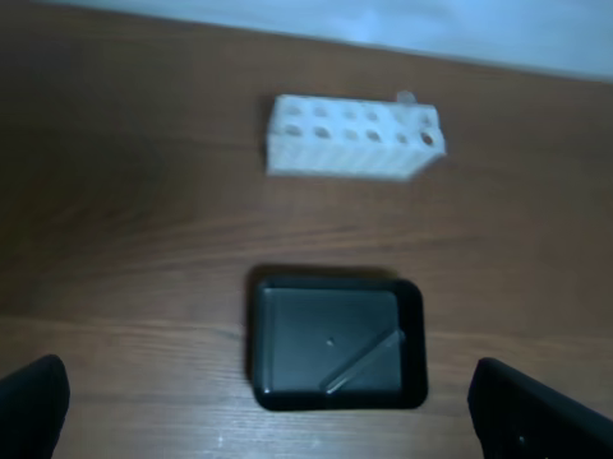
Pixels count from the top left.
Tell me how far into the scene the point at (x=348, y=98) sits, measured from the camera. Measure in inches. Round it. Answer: 22in or so.
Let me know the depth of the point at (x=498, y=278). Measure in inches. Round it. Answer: It's 22in away.
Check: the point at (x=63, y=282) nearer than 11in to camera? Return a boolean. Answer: false
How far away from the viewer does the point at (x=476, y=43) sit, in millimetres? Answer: Roughly 585mm.
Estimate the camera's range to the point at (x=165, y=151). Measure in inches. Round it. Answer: 19in or so.
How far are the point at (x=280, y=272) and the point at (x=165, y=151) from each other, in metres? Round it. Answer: About 0.20m apart.
